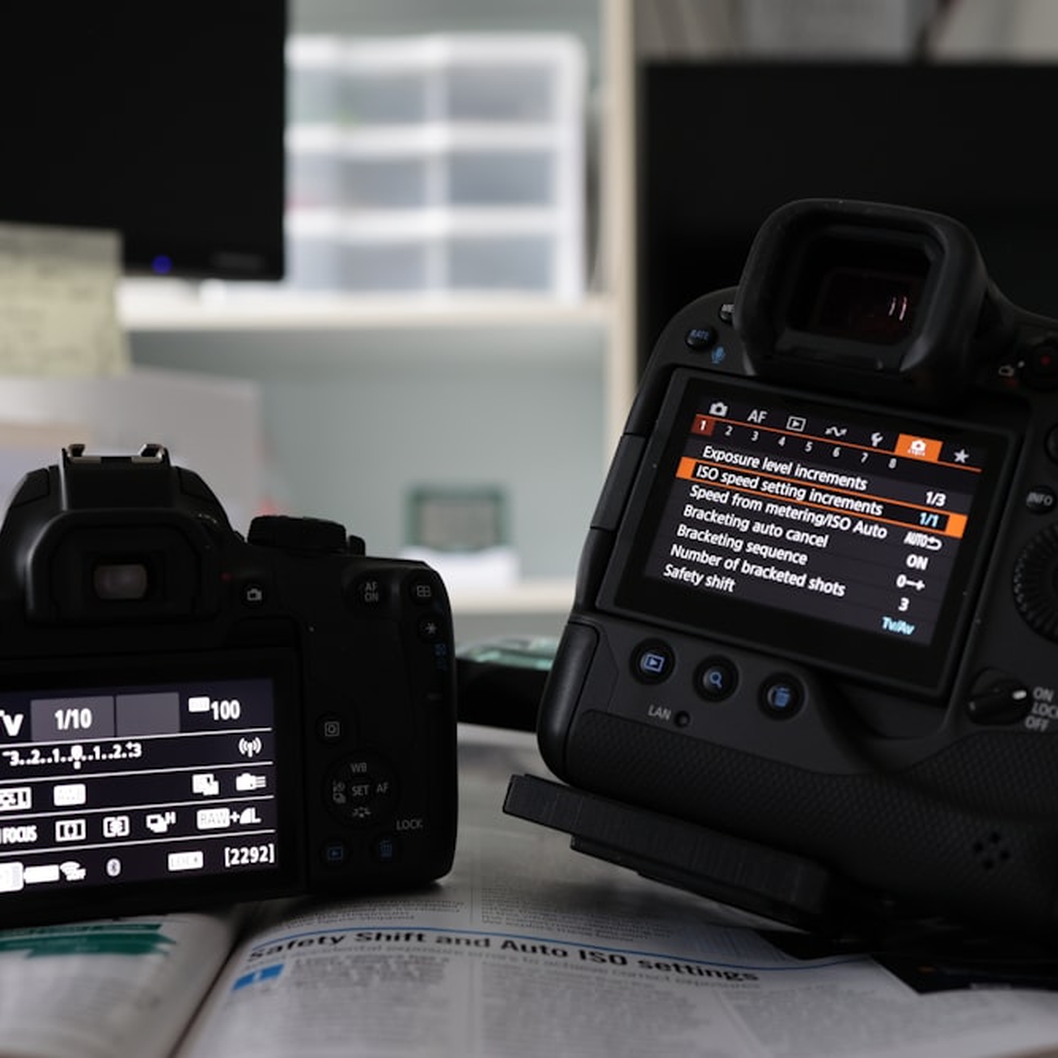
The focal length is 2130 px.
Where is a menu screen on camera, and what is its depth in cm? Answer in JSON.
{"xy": [812, 517], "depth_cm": 45.1}
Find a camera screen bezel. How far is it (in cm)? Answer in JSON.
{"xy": [778, 619], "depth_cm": 44.7}
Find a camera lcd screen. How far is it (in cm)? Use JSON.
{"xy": [99, 785], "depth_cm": 43.7}
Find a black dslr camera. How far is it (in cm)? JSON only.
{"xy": [927, 600], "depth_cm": 43.8}
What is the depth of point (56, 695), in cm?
43.5
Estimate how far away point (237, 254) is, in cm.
66.8
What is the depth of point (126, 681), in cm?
44.0
